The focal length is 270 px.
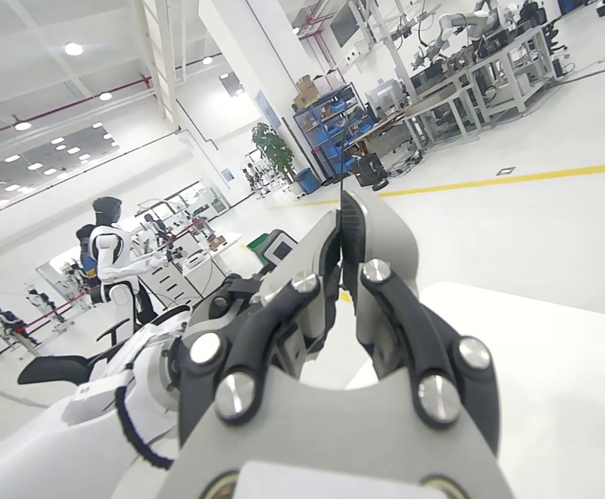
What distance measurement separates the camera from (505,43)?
100.37 inches

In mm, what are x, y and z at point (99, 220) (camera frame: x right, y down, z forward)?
(-1682, -288, 2520)

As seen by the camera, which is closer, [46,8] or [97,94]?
[46,8]

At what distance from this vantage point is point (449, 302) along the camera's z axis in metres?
0.49

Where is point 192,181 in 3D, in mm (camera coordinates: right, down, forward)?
(-2780, -1828, 7177)

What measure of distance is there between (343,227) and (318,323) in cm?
4.0

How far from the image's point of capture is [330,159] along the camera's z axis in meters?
4.88

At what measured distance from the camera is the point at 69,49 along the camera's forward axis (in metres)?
5.04

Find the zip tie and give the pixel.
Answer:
(342,169)

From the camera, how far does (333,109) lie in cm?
442.6

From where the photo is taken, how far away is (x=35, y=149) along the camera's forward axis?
20.563ft

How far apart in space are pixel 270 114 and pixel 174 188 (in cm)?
360.3

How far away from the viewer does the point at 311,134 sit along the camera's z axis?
4644 mm

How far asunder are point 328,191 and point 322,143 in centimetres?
89.4

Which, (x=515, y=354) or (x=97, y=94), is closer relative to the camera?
(x=515, y=354)

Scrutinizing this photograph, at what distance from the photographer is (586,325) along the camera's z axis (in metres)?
0.33

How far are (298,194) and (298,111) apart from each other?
6.065ft

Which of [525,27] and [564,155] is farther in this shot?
[525,27]
